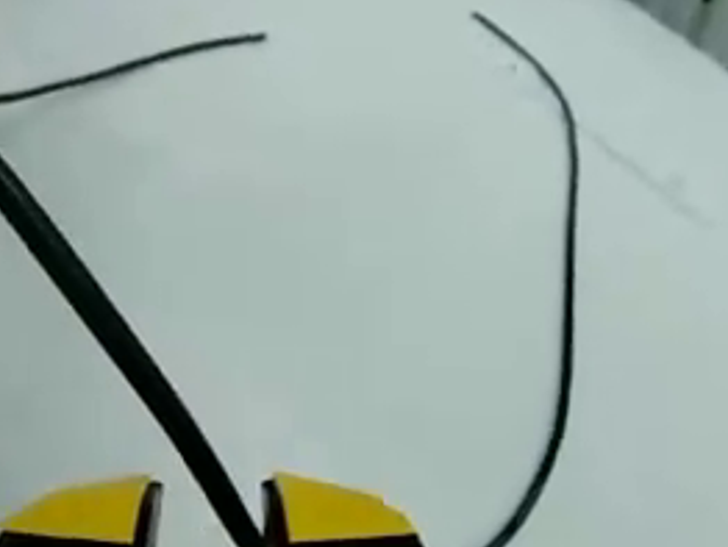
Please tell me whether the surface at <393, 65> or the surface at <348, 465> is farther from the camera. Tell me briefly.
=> My answer is the surface at <393, 65>.
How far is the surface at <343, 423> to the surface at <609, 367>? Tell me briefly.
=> Just about 0.181 m.
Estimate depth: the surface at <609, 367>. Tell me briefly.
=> 0.344 m, roughly.
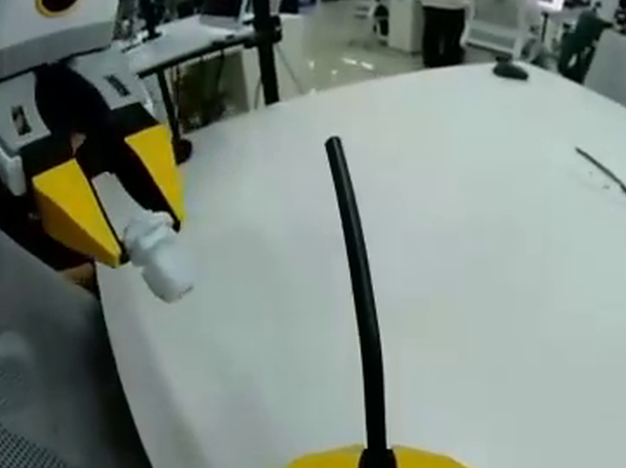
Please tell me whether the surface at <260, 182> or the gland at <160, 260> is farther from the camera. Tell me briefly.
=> My answer is the surface at <260, 182>.
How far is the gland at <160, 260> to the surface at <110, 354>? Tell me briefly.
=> Just about 0.232 m.
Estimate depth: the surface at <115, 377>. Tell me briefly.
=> 0.271 m, roughly.
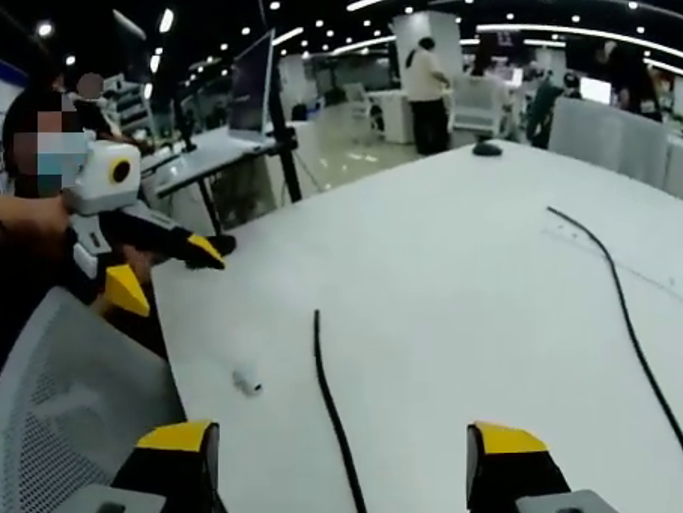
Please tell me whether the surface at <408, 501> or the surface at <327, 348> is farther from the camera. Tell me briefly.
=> My answer is the surface at <327, 348>.
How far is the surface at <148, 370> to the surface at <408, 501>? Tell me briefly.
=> Just about 0.305 m.
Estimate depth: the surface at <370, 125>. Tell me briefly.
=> 4.655 m, roughly.
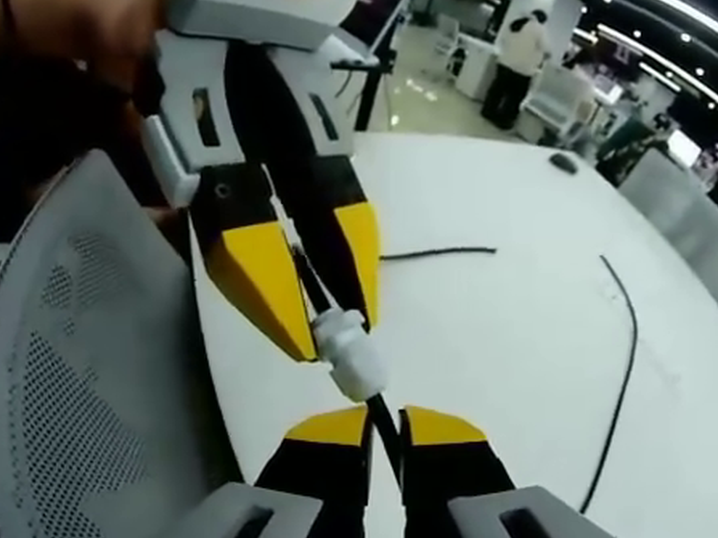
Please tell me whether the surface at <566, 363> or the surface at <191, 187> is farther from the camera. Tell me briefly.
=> My answer is the surface at <566, 363>.
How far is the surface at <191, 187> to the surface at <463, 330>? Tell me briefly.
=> Just about 0.332 m.
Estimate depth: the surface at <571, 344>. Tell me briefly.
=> 0.383 m, roughly.
